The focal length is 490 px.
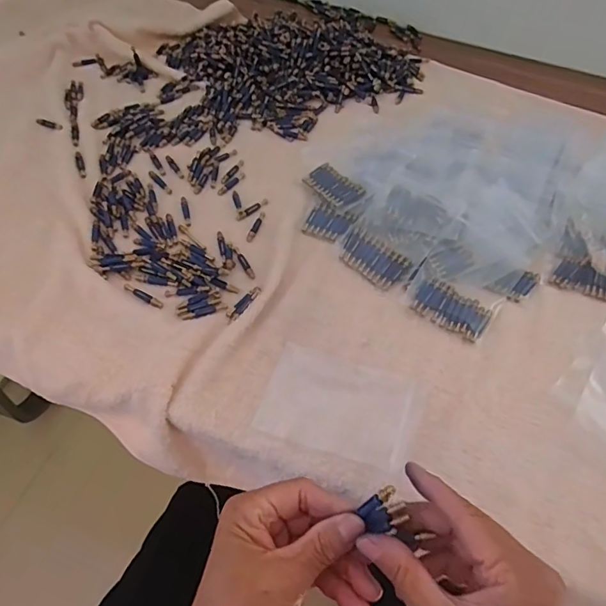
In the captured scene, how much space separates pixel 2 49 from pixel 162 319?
1.613ft

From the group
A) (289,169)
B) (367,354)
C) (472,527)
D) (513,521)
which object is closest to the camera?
(472,527)

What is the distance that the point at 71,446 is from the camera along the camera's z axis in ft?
3.554

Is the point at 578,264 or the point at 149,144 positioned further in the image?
the point at 149,144

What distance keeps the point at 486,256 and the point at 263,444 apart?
272mm

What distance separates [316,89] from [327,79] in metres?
0.025

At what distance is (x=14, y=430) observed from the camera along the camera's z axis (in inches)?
43.20

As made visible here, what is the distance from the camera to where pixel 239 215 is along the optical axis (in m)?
0.499

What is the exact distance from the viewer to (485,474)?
36.0 centimetres

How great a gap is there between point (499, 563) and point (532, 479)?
0.495ft

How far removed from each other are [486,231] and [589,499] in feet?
0.805

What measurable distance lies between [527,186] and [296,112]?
28.6cm

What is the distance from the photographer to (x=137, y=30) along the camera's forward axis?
677mm

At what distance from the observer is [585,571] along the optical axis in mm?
324

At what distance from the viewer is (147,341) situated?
401mm

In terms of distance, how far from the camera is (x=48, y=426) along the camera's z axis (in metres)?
1.106

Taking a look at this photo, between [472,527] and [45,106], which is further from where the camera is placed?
[45,106]

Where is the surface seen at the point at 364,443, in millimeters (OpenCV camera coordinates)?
(45, 104, 363)

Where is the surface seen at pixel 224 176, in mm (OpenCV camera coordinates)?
(-86, -139, 536)

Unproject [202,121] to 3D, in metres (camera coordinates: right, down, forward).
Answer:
(-0.120, -0.219, 0.589)

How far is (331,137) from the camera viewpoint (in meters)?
0.581

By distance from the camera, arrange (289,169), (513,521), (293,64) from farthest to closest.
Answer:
(293,64), (289,169), (513,521)

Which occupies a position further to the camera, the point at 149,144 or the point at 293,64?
the point at 293,64
